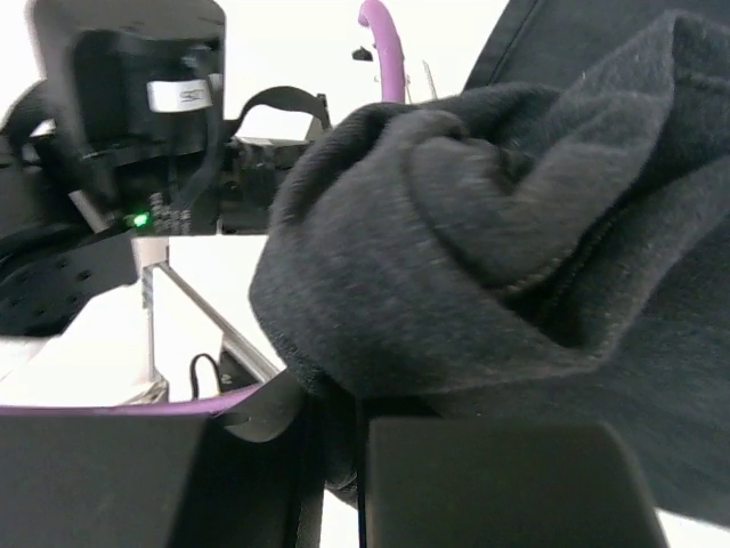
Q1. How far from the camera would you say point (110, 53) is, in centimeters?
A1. 16.2 cm, roughly.

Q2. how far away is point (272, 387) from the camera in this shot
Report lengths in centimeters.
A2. It's about 9.1 cm away.

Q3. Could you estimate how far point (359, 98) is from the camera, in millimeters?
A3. Looks like 354 mm.

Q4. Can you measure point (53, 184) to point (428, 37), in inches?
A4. The distance is about 9.6 in.

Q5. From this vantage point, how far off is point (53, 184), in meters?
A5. It's roughly 0.200 m from the lens.

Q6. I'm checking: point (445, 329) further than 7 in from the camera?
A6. No

